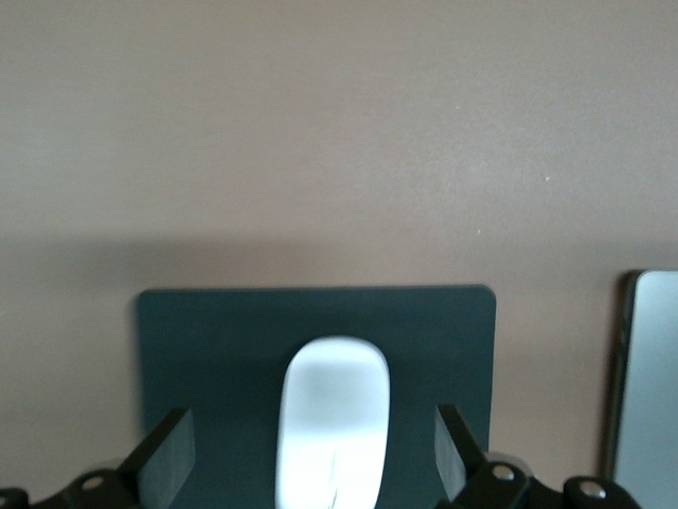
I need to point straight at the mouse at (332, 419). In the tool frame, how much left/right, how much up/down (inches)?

Right 0.2 in, down 1.5 in.

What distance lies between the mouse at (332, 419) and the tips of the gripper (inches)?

3.2 in.

